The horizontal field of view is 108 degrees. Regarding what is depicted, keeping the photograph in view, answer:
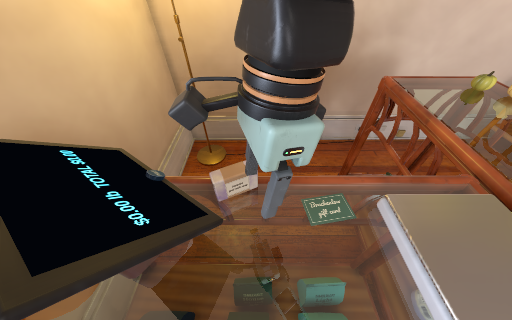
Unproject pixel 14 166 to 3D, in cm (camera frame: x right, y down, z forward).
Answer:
(-24.1, 0.6, 18.6)

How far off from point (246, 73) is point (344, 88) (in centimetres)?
140.1

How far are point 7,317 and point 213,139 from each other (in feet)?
5.105

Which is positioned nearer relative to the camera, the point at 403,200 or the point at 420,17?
the point at 403,200

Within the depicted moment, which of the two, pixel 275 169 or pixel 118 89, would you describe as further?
pixel 118 89

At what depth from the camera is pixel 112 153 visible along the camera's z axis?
0.306m

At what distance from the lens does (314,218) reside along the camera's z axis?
0.331 metres

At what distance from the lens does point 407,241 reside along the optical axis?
272mm

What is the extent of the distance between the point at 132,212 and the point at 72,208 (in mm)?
45

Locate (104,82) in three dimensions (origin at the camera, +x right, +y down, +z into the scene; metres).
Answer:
(-0.581, -0.297, 0.715)

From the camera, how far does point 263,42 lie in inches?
4.23

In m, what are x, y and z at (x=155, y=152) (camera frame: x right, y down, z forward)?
(-0.574, -0.043, 1.064)

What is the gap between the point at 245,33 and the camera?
118mm

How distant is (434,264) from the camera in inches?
9.48

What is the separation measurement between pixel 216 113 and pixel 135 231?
137.8 cm

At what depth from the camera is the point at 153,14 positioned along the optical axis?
3.356ft

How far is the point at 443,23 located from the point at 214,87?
138.5 cm

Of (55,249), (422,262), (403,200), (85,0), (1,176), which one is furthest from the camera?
(85,0)

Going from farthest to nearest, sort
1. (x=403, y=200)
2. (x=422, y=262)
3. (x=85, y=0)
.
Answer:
(x=85, y=0) → (x=403, y=200) → (x=422, y=262)

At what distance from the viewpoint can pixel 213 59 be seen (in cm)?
118.2

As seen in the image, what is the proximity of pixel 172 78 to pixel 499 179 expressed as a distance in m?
1.514

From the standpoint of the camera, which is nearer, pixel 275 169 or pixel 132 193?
pixel 275 169

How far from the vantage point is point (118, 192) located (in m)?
0.211
